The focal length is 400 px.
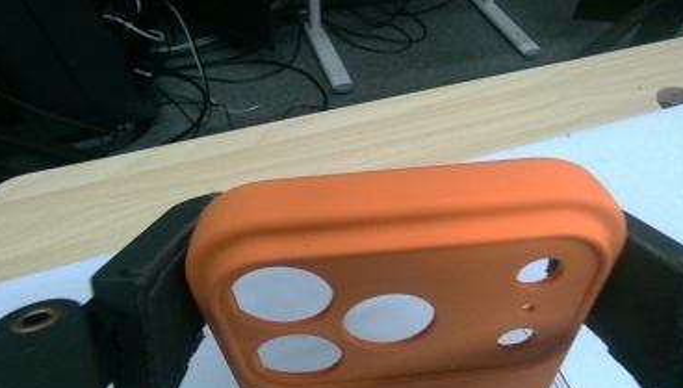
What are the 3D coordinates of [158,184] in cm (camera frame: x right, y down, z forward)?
(-12.8, -0.7, 28.6)

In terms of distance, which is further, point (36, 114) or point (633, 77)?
point (36, 114)

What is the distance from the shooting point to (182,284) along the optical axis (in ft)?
0.252

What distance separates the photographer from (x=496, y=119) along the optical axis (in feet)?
1.068

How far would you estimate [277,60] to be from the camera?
144.5 cm

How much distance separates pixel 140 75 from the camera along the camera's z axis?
1.196 m

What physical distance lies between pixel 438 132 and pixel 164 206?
0.209m

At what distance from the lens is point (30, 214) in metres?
0.269

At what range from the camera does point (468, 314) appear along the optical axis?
77 mm

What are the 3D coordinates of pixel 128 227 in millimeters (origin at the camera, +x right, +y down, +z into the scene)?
(-137, 22, 264)

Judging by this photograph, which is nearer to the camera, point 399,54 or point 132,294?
point 132,294

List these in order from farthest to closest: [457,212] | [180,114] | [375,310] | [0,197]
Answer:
[180,114]
[0,197]
[375,310]
[457,212]

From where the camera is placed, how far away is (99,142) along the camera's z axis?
1158 millimetres

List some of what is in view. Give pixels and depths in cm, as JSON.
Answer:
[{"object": "orange phone case", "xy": [407, 273], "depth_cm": 6.9}]

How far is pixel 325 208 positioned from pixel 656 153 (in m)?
0.307

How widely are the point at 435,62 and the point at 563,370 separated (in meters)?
1.393

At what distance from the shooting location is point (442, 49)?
4.881 feet

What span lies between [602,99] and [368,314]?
0.951 ft
